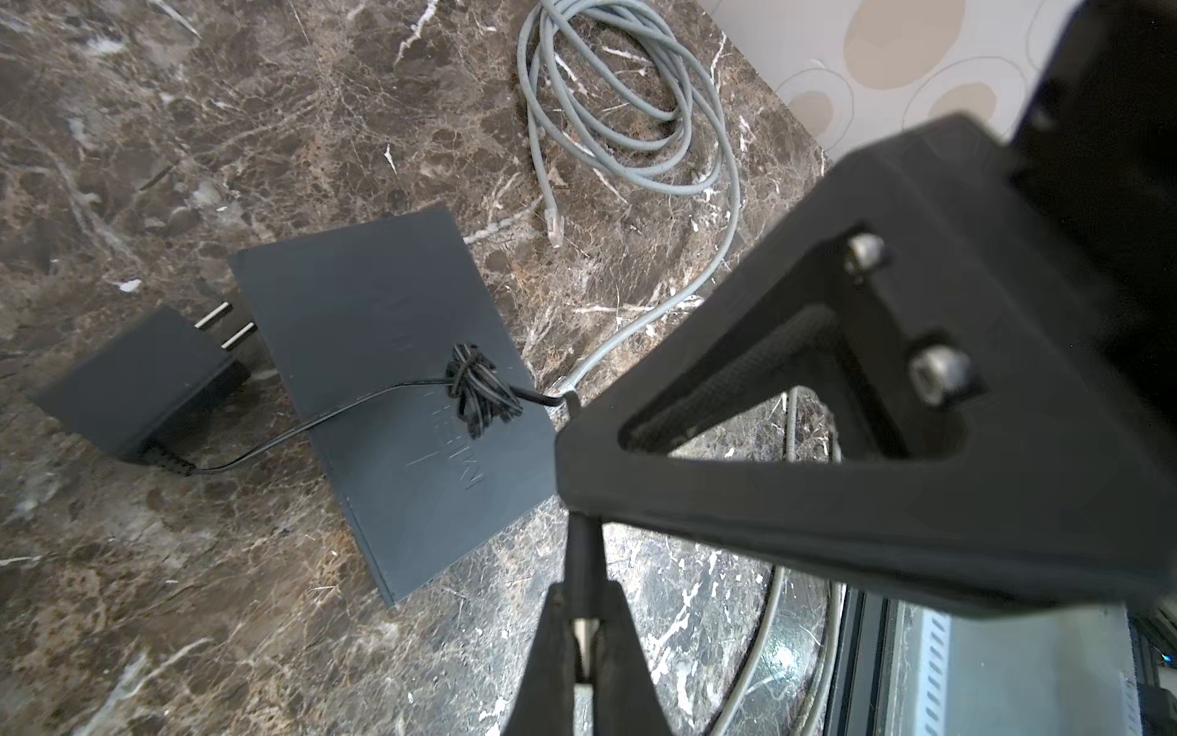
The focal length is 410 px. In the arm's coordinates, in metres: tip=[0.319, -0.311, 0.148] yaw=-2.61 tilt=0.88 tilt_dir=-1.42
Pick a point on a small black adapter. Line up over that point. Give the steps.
Small black adapter: at (161, 374)
Spot straight below the gripper: (467, 559)
Offset right in the picture ~ -0.125 m
Offset up in the picture ~ 0.067 m
Picture right, in the arm's axes = (cos(yaw), sin(yaw)) = (cos(-2.61), sin(-2.61)) = (-0.862, -0.507)
Picture up, in the arm's axes = (-sin(yaw), cos(yaw)) = (0.507, -0.862)
Move = offset right * picture right + offset up * picture up = -0.125 * (-0.862, -0.507) + 0.067 * (0.507, -0.862) = (0.142, 0.006) m
New position = tip + move = (0.319, -0.311) + (0.142, 0.006) = (0.461, -0.305) m
Length of the move = sqrt(0.142**2 + 0.006**2) = 0.142 m
Already lined up (within 0.02 m)? 0.142 >= 0.02, so no
